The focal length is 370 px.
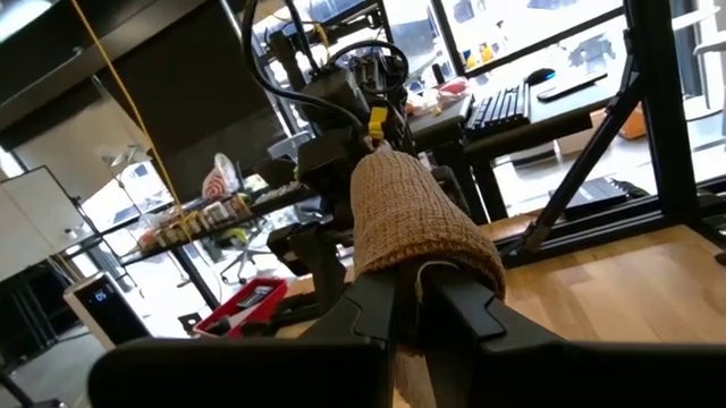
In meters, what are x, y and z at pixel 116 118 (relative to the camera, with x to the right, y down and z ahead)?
(-2.532, -0.906, 3.671)

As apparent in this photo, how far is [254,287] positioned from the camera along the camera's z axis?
9.286 ft

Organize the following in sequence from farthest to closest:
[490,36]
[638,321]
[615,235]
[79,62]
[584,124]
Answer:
[79,62], [490,36], [584,124], [615,235], [638,321]

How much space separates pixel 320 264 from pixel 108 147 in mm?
4432

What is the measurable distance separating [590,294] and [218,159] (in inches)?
136.10

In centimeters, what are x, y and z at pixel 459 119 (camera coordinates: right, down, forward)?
(24.2, -22.8, 94.7)

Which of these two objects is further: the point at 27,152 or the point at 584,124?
the point at 27,152

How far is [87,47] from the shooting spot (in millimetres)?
3408

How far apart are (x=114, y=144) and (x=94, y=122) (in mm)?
277

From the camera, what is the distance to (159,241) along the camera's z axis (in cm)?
236.4

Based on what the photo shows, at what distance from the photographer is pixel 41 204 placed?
12.748 feet

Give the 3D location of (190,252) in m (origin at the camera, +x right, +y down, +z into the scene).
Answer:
(-1.485, 0.374, 3.073)

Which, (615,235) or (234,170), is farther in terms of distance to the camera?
(234,170)

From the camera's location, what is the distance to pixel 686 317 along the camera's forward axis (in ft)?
1.33

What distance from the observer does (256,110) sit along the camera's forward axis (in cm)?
338.4

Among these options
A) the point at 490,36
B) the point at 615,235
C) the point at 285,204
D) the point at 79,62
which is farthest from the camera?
the point at 79,62

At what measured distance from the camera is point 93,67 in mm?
3466

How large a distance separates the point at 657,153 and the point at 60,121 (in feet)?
16.16

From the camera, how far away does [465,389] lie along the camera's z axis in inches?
2.44

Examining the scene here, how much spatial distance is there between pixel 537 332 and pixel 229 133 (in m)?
3.71

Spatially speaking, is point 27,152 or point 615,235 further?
point 27,152

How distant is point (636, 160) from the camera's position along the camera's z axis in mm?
2370

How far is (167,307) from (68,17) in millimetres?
2844
